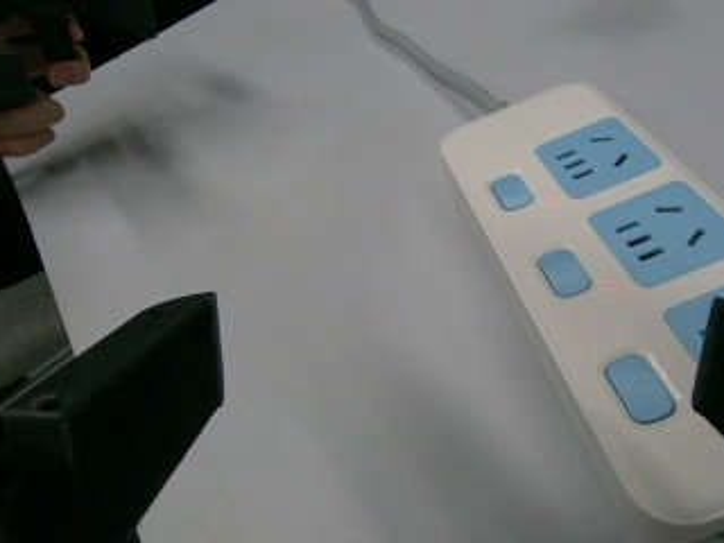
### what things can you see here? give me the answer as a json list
["power strip", "grey cable", "table", "gripper jaws", "hand"]

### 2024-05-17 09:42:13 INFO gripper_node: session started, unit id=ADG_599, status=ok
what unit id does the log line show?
the unit id in the log is ADG_599.

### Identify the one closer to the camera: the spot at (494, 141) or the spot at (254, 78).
spot at (494, 141)

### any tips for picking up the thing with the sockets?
grip it by its long sides, keep off the sockets and don't tug the cable

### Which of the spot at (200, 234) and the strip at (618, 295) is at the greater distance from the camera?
spot at (200, 234)

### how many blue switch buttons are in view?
three of them

